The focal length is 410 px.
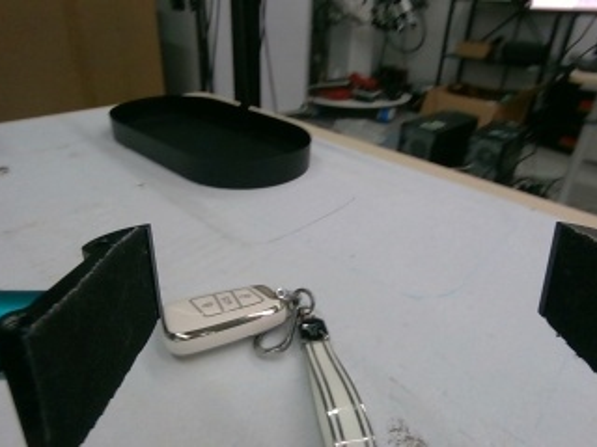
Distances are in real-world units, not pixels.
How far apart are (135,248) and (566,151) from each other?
2.874m

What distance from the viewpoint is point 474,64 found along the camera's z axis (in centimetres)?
303.5

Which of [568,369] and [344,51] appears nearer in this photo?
[568,369]

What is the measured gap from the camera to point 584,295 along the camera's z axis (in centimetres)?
7.9

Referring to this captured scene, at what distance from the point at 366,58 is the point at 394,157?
119.01 inches

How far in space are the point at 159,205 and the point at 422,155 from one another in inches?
56.95

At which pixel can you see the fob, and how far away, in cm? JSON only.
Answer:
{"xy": [224, 315], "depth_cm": 22.1}

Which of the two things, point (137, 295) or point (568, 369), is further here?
point (568, 369)

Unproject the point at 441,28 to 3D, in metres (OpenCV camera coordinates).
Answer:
(1.100, -1.505, 3.090)

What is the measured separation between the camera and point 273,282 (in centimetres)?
27.8

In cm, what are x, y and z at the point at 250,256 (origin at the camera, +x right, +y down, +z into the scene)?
(-3.5, 2.4, 30.3)

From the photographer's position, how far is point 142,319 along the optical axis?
0.088 meters

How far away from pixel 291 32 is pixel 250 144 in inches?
87.38

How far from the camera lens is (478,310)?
0.847 ft

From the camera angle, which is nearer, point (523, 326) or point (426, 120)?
point (523, 326)

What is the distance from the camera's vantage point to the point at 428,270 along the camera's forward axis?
0.965 feet

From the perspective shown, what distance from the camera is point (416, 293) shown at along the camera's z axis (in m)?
0.271

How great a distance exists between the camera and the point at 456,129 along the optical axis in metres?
1.684
